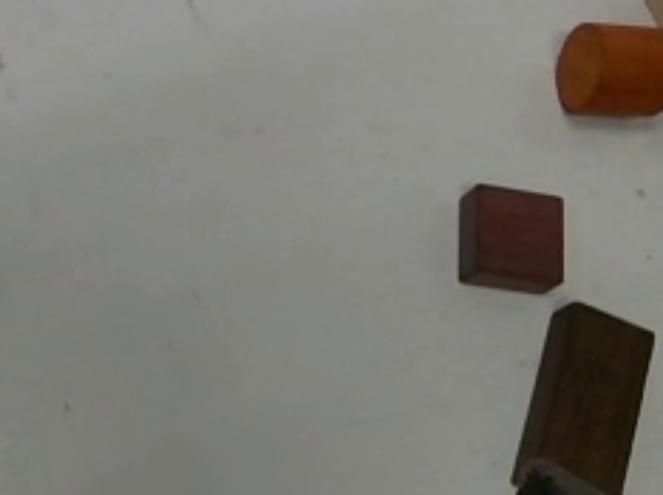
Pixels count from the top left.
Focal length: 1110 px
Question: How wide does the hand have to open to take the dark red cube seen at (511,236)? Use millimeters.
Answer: I'd estimate 32 millimeters.

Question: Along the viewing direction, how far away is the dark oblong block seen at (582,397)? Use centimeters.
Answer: Estimated at 33.4 centimeters.

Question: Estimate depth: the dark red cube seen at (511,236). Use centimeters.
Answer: It's about 34.0 centimeters away.

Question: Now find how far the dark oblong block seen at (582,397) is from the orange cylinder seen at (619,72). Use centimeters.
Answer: About 10.5 centimeters.

